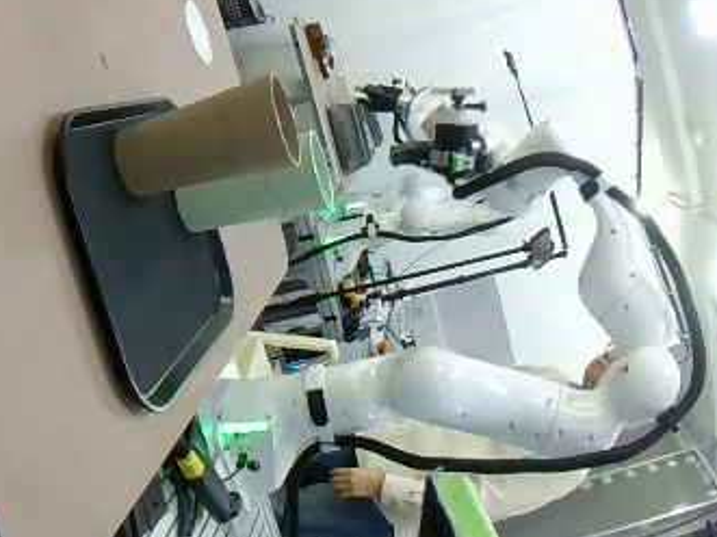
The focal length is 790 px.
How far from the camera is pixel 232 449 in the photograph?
1158 millimetres

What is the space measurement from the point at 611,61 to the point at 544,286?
3.591 ft

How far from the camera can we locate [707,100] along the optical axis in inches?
136.31

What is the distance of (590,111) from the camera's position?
3586mm

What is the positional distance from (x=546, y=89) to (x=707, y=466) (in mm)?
2482

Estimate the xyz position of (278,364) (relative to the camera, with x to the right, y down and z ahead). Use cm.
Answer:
(-20.3, 24.9, 201.2)

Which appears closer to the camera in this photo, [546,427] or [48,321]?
[48,321]

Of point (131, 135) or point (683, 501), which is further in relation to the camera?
point (683, 501)

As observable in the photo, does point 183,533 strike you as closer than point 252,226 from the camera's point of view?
Yes

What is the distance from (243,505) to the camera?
1.217 m

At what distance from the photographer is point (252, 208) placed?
815 mm

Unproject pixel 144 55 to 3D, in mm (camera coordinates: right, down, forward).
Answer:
(-231, -235, 817)

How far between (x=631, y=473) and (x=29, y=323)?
4.607 meters

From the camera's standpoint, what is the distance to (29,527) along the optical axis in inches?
17.03

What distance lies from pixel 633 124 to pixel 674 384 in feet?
9.449

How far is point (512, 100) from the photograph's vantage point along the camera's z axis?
11.547 feet

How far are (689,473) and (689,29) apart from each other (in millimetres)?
2507

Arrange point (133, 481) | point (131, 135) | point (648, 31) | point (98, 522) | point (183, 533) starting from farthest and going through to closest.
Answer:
point (648, 31)
point (183, 533)
point (131, 135)
point (133, 481)
point (98, 522)

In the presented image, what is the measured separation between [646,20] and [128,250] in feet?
11.767

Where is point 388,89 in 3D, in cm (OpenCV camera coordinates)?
(11.6, -62.5, 272.6)

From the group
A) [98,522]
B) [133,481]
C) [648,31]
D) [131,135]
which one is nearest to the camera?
[98,522]

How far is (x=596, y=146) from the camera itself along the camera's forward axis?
3.703 meters

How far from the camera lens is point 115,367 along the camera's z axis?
60.2 cm
